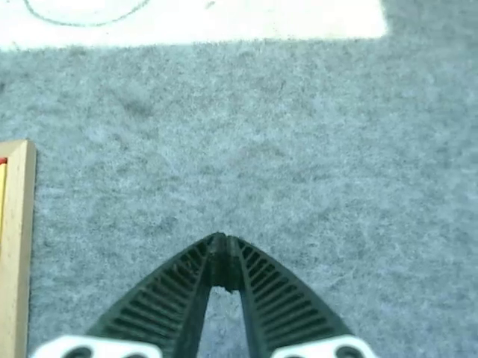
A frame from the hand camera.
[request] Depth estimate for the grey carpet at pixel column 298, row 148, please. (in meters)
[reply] 0.180 m.
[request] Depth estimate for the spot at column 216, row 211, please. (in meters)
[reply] 0.168 m.
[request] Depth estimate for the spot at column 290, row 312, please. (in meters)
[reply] 0.088 m.
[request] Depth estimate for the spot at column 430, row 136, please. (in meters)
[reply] 0.184 m.
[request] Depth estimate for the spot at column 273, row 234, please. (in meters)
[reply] 0.163 m.
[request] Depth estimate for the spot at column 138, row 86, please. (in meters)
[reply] 0.193 m.
